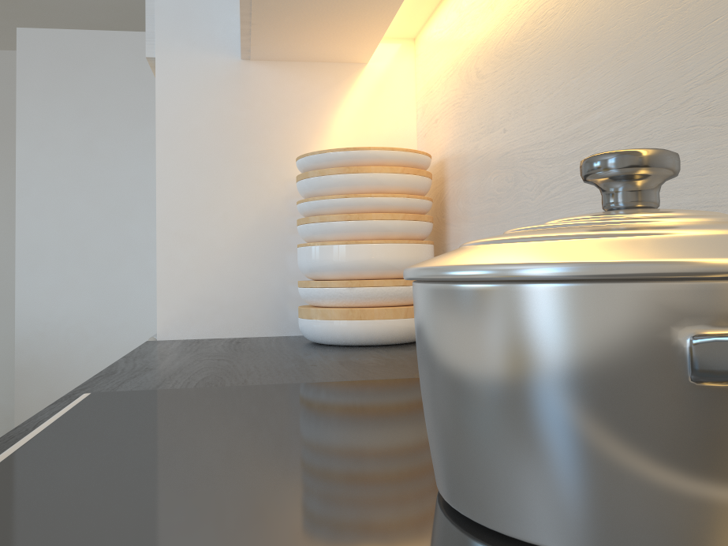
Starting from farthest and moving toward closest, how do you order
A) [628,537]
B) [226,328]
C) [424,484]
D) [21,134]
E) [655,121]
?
[21,134], [226,328], [655,121], [424,484], [628,537]

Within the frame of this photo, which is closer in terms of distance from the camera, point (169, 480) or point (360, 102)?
point (169, 480)

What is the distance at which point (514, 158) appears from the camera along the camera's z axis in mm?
1002

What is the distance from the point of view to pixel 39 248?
359 cm

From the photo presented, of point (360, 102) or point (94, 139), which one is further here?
point (94, 139)

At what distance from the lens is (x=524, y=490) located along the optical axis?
32 centimetres

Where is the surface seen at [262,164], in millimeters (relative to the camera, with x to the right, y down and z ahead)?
(-220, -235, 1501)

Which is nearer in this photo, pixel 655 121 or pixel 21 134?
pixel 655 121

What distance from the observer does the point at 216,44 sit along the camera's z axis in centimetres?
149

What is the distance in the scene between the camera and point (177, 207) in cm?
147

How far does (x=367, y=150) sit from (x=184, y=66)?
1.67 ft

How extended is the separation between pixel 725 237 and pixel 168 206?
1305 millimetres

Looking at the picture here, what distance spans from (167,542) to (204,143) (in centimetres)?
123

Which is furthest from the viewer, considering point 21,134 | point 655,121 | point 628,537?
point 21,134

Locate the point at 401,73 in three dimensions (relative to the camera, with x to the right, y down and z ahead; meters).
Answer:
(0.09, -0.45, 1.55)

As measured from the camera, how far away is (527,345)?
308 mm

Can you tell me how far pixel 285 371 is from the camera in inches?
37.8

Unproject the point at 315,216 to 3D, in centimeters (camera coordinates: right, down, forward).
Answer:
(-9, -10, 127)

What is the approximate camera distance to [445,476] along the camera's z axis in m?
0.37

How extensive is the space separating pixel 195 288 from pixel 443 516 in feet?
3.87

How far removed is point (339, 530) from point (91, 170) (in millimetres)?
3633

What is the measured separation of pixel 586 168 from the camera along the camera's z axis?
1.31 feet
